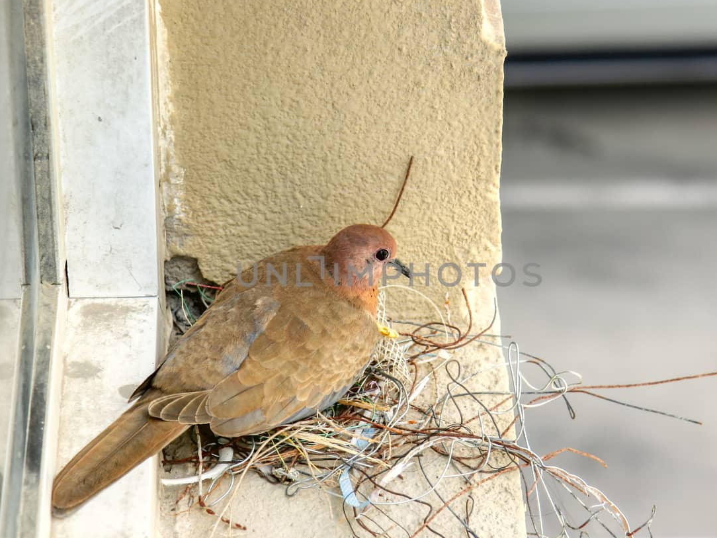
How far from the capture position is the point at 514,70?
7474 millimetres

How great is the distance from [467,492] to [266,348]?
694mm

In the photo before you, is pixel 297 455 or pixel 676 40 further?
pixel 676 40

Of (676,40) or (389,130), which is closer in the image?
(389,130)

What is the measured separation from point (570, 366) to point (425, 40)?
10.4 feet

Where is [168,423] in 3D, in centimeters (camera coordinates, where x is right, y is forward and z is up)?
(-47, 220, -38)

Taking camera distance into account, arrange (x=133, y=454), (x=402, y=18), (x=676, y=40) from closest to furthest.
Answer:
1. (x=133, y=454)
2. (x=402, y=18)
3. (x=676, y=40)

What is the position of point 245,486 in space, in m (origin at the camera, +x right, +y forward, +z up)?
(-0.31, 2.48, -0.60)

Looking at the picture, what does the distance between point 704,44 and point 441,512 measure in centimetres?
569

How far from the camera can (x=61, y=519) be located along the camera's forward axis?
2157 millimetres

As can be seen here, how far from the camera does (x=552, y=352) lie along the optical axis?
18.0 feet

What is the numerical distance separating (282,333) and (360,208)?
0.56m

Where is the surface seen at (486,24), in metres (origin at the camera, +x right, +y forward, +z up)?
(0.39, 2.73, 0.75)

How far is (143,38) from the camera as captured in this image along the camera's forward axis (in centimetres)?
246

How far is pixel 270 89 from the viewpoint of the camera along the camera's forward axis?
9.08 feet

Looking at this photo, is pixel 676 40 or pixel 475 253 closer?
pixel 475 253

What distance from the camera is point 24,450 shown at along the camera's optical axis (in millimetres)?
2170

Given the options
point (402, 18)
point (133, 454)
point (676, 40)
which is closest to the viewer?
point (133, 454)

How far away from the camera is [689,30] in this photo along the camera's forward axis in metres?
6.70

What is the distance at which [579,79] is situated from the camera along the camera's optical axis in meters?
7.29

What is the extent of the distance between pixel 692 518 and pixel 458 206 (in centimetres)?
255

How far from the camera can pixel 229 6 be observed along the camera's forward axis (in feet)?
8.89

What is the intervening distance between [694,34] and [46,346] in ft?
19.5
